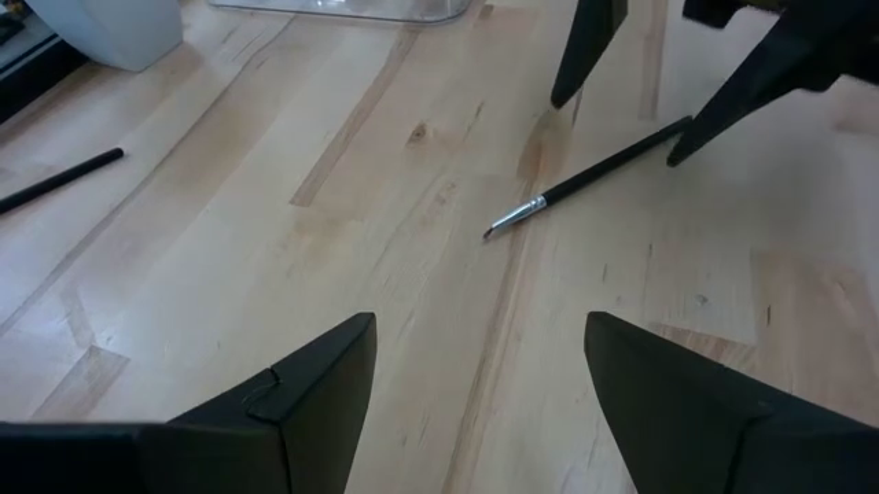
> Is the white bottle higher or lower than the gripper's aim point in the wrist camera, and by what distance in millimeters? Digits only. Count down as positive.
-93
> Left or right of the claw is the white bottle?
left
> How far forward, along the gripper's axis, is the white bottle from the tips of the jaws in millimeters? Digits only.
226
